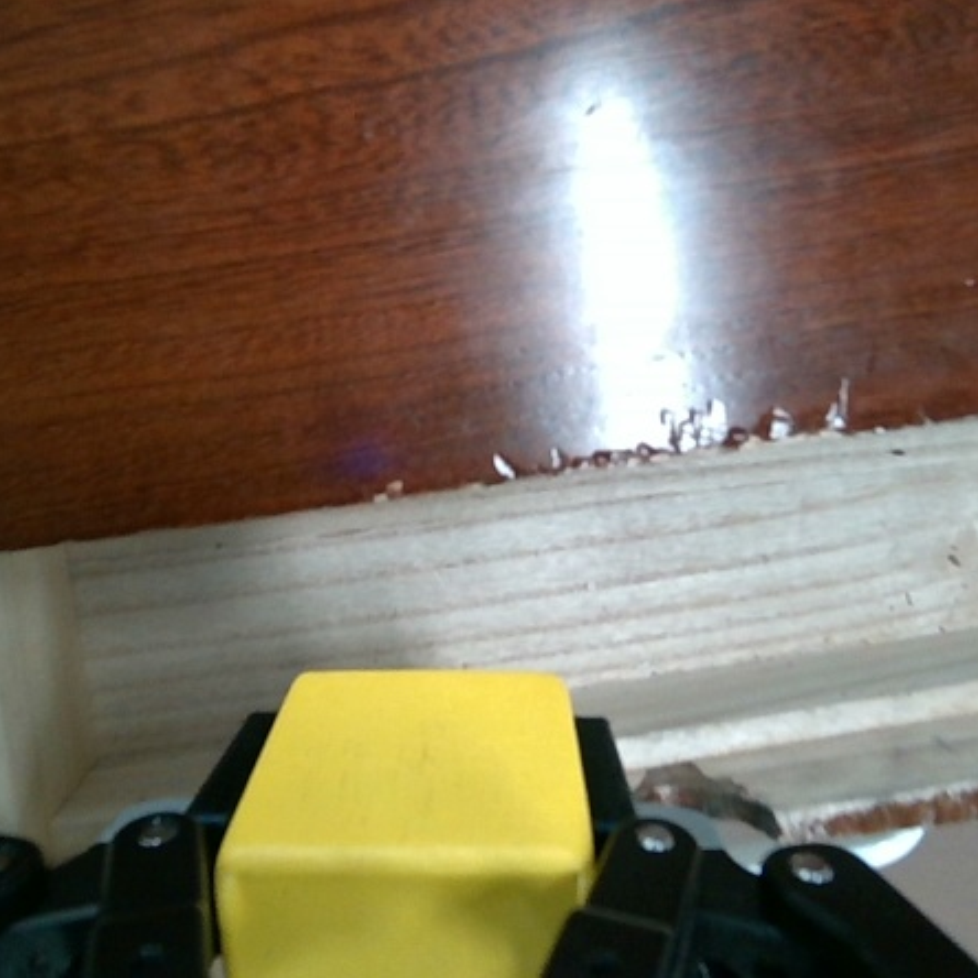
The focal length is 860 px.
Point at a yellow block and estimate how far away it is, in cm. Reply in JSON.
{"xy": [408, 840], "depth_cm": 11.2}
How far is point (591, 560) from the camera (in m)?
0.253
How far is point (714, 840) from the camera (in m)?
0.203
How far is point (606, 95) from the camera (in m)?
0.160
